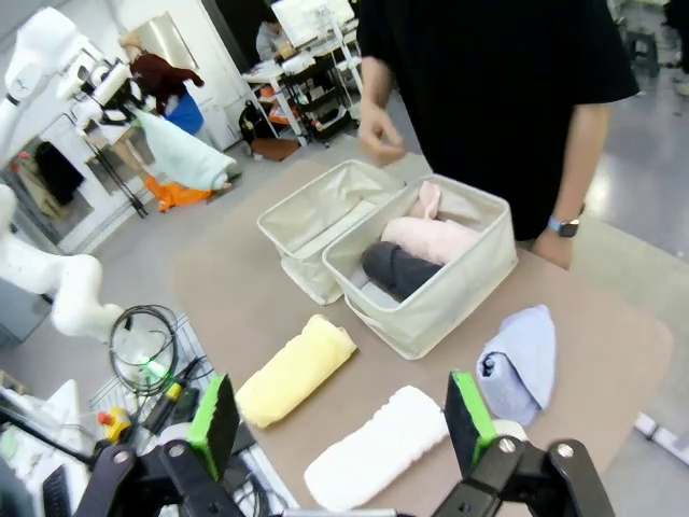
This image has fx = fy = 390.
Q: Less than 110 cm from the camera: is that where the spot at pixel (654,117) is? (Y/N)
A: N
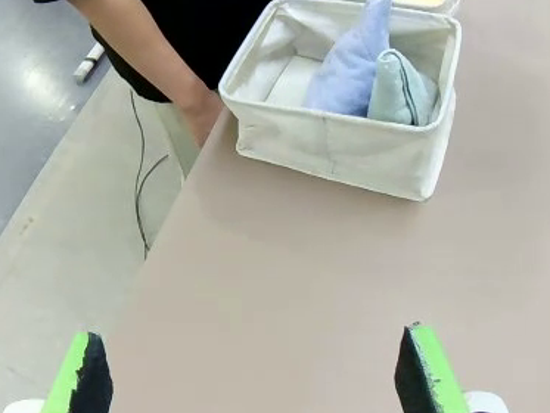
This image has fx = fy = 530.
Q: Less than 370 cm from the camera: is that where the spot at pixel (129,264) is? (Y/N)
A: Y
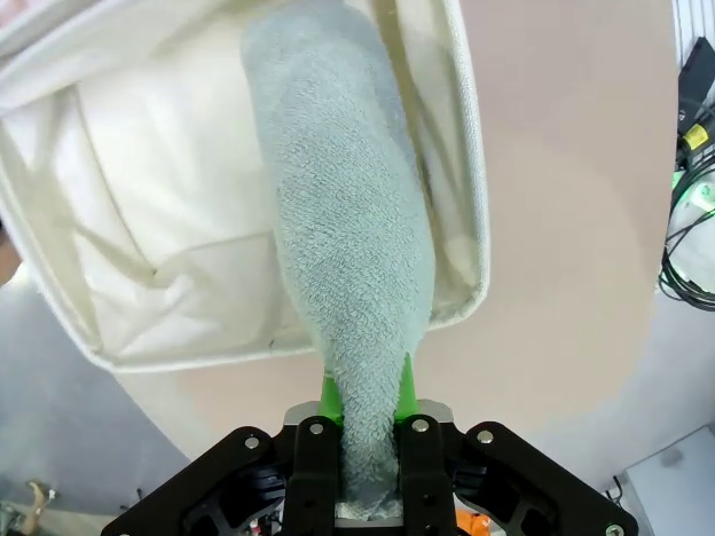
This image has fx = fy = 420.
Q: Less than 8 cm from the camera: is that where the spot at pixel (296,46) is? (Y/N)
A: N
